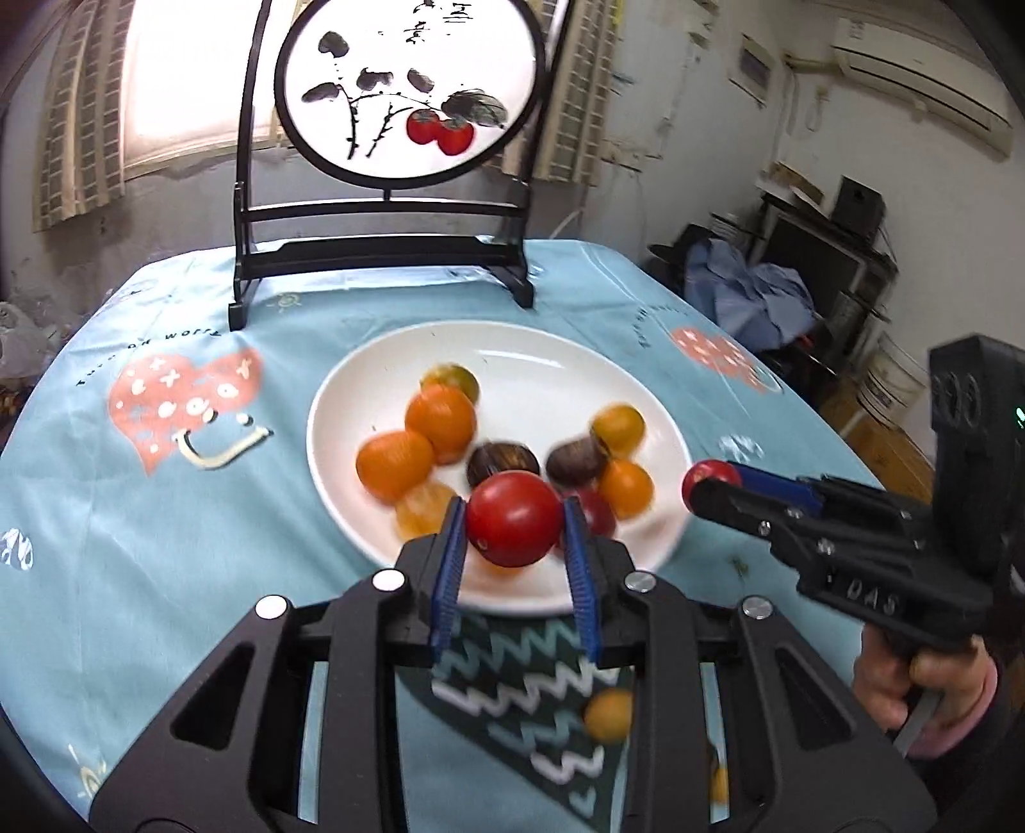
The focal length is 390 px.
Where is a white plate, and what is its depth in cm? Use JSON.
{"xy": [542, 386], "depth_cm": 33.6}
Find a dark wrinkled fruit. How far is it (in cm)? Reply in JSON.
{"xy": [492, 458], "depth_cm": 22.5}
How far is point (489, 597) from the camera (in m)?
0.157
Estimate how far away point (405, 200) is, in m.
0.397
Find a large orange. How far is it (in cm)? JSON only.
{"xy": [439, 412], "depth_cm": 22.8}
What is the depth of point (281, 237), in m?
0.827
